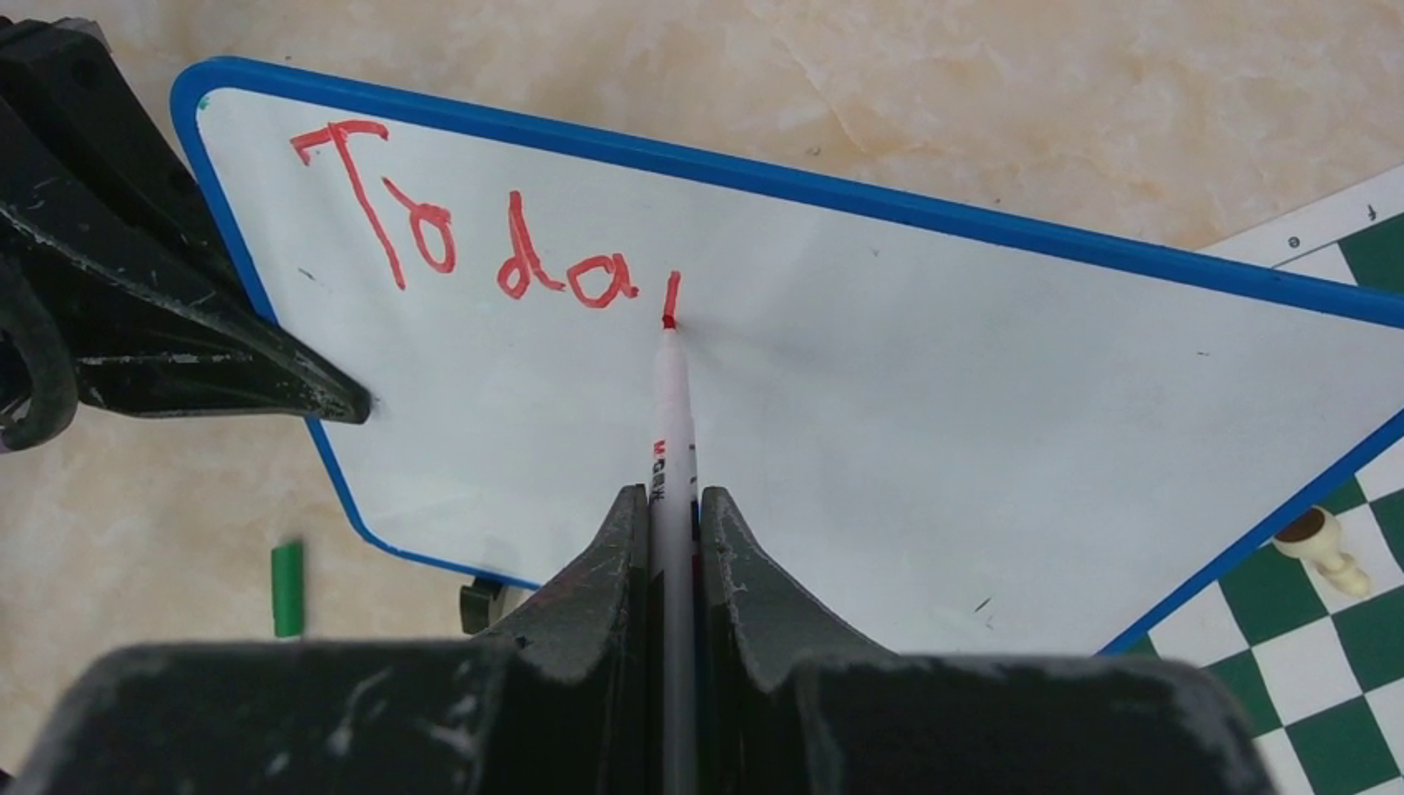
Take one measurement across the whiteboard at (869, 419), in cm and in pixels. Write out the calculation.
Physical size ≈ 29.6 cm
Opposite edges: (252, 295), (1303, 507)
Size in pixels = √((1303 - 252)² + (507 - 295)²) = 1072 px
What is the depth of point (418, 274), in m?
0.19
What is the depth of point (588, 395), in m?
0.21
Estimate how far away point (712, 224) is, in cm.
16.0
